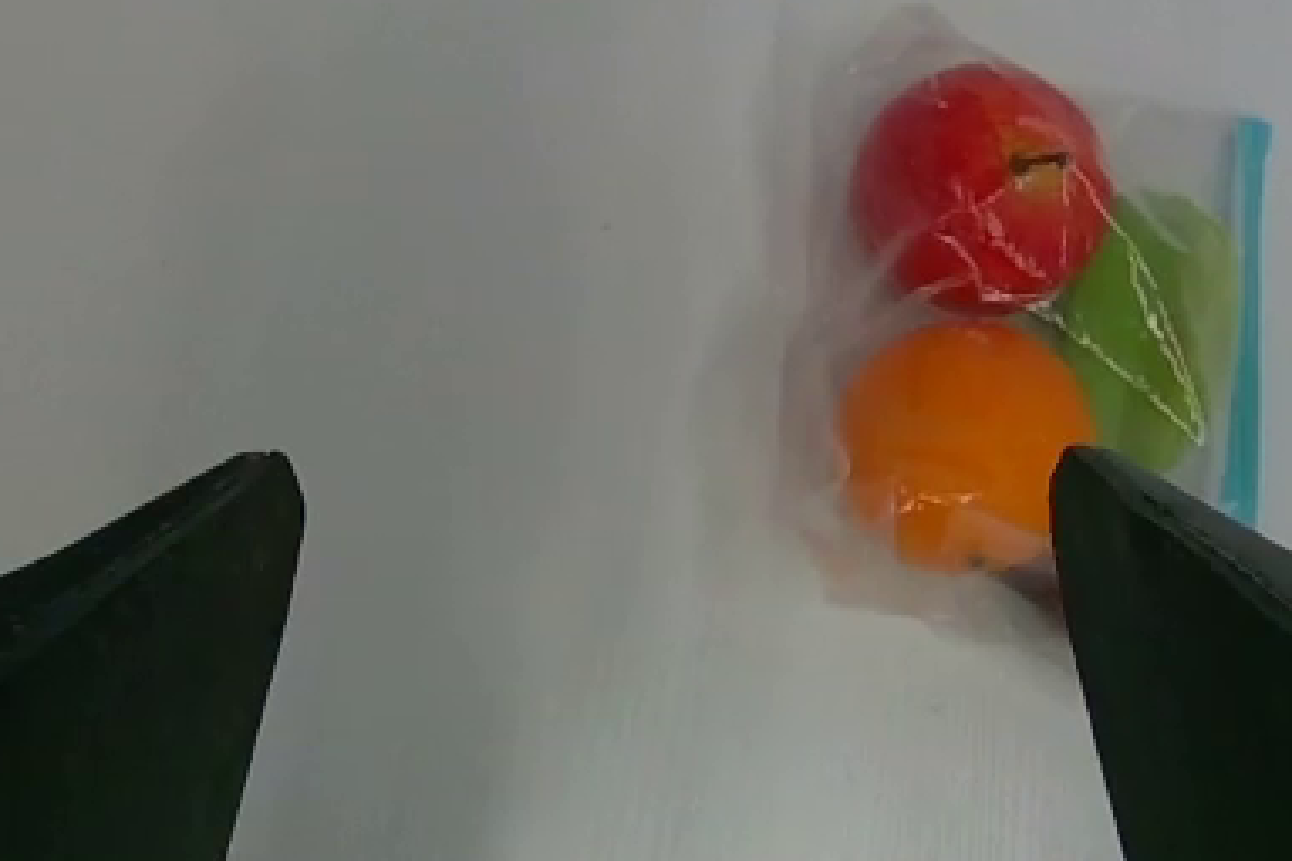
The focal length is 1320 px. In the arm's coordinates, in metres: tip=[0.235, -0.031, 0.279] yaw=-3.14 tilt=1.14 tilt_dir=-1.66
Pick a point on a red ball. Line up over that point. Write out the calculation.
Red ball: at (976, 170)
Going straight down, the gripper lands at: (511, 602)
Error right in the picture ≈ 0.125 m
Error up in the picture ≈ 0.120 m
Picture right, in the arm's axes = (cos(yaw), sin(yaw)) = (cos(-3.14), sin(-3.14)) = (-1.000, -0.002)
Picture up, in the arm's axes = (-sin(yaw), cos(yaw)) = (0.002, -1.000)
Move = error right × picture right + error up × picture up = 0.125 × (-1.000, -0.002) + 0.120 × (0.002, -1.000) = (-0.125, -0.120) m
New position = tip + move = (0.235, -0.031) + (-0.125, -0.120) = (0.110, -0.151) m
Length of the move = √((-0.125)² + (-0.120)²) = 0.173 m
Lined up to begin with (within 0.02 m)? 0.173 ≥ 0.02, so no
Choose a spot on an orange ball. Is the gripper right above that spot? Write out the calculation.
Orange ball: at (963, 413)
Going straight down, the gripper lands at: (511, 602)
Error right in the picture ≈ 0.121 m
Error up in the picture ≈ 0.050 m
Picture right, in the arm's axes = (cos(yaw), sin(yaw)) = (cos(-3.14), sin(-3.14)) = (-1.000, -0.002)
Picture up, in the arm's axes = (-sin(yaw), cos(yaw)) = (0.002, -1.000)
Move = error right × picture right + error up × picture up = 0.121 × (-1.000, -0.002) + 0.050 × (0.002, -1.000) = (-0.121, -0.050) m
New position = tip + move = (0.235, -0.031) + (-0.121, -0.050) = (0.114, -0.081) m
Length of the move = √((-0.121)² + (-0.050)²) = 0.131 m
Lined up (within 0.02 m)? 0.131 ≥ 0.02, so no
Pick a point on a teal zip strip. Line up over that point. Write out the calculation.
Teal zip strip: at (1246, 146)
Going straight down, the gripper lands at: (511, 602)
Error right in the picture ≈ 0.262 m
Error up in the picture ≈ 0.165 m
Picture right, in the arm's axes = (cos(yaw), sin(yaw)) = (cos(-3.14), sin(-3.14)) = (-1.000, -0.002)
Picture up, in the arm's axes = (-sin(yaw), cos(yaw)) = (0.002, -1.000)
Move = error right × picture right + error up × picture up = 0.262 × (-1.000, -0.002) + 0.165 × (0.002, -1.000) = (-0.262, -0.166) m
New position = tip + move = (0.235, -0.031) + (-0.262, -0.166) = (-0.027, -0.197) m
Length of the move = √((-0.262)² + (-0.166)²) = 0.310 m
Lined up to begin with (within 0.02 m)? 0.310 ≥ 0.02, so no
